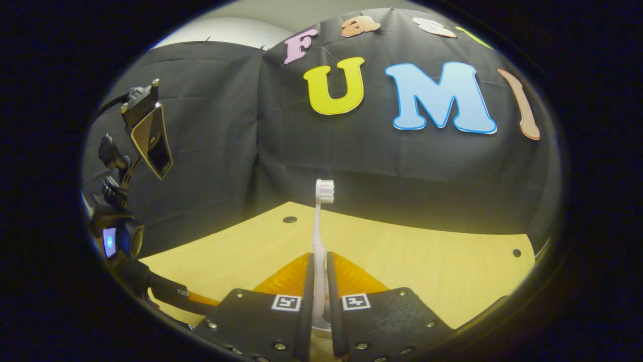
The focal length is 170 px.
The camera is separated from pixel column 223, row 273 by 11 inches.
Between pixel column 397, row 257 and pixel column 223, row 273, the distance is 17 inches.
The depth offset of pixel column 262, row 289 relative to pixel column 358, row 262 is -10 inches.
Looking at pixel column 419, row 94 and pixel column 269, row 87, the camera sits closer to pixel column 419, row 94.
